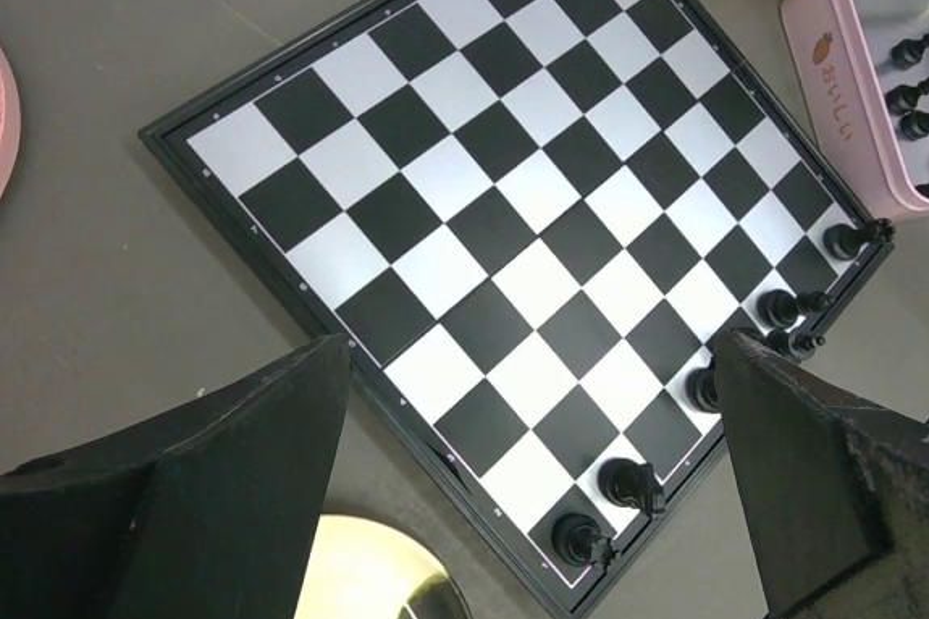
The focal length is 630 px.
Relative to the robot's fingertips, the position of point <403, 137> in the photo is higher.
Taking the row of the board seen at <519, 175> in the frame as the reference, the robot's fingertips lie below it.
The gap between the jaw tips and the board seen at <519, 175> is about 20.8 cm.
